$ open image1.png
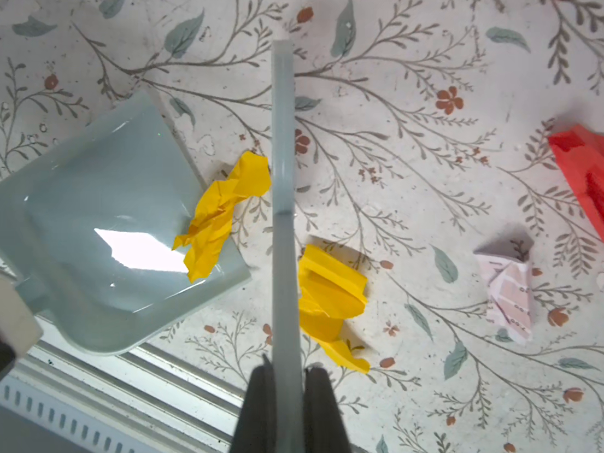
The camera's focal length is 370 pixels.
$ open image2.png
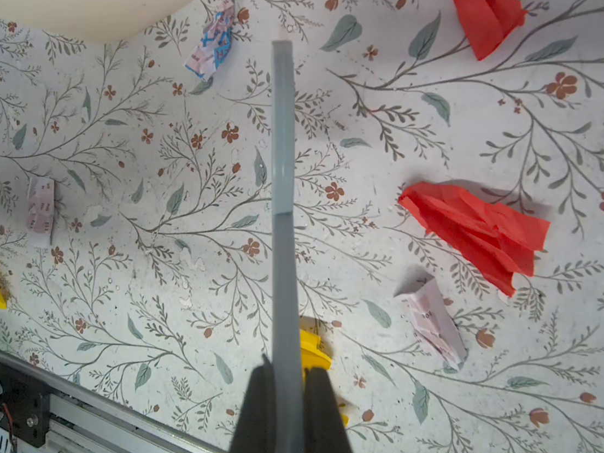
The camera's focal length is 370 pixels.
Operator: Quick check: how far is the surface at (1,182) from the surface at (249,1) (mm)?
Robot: 371
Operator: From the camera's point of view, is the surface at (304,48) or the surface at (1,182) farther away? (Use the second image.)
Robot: surface at (1,182)
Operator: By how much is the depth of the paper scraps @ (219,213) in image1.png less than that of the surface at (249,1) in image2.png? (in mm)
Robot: 56
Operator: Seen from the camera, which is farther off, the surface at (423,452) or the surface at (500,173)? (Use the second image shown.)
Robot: surface at (423,452)
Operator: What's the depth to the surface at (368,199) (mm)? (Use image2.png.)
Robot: 284
